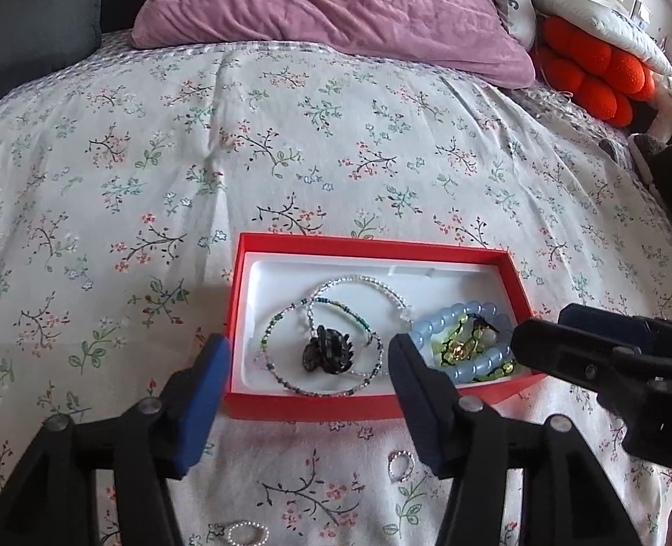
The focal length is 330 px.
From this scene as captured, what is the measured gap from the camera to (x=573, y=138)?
44.5cm

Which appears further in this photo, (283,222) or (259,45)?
(259,45)

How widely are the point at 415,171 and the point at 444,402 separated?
27.7 centimetres

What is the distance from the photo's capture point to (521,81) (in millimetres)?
555

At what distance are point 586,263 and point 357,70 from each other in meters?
0.375

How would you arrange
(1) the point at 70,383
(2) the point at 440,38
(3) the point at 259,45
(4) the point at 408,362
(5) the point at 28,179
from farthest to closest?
(2) the point at 440,38 → (3) the point at 259,45 → (5) the point at 28,179 → (1) the point at 70,383 → (4) the point at 408,362

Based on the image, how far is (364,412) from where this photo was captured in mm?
161

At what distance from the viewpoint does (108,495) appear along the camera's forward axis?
120mm

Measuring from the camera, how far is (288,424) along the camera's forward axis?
6.85 inches

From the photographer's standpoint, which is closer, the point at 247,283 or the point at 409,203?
the point at 247,283

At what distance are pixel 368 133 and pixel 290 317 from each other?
0.233m

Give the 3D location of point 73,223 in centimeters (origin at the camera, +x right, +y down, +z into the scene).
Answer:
(-22.1, -4.0, 21.2)

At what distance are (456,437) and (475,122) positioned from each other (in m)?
0.411

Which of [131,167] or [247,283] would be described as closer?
[247,283]

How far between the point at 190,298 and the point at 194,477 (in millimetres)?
116

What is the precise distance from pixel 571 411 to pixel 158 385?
0.297 meters

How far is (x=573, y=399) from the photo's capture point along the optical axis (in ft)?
0.665

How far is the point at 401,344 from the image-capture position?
0.366 ft

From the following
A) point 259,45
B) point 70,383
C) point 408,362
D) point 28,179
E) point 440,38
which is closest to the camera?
point 408,362

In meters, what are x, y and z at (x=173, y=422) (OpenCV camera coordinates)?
(-0.038, 0.037, 0.067)

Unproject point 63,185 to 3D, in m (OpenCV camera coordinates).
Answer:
(-0.270, -0.085, 0.237)

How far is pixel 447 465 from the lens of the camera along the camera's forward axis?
6.6 cm

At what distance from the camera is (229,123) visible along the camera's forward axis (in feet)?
0.934
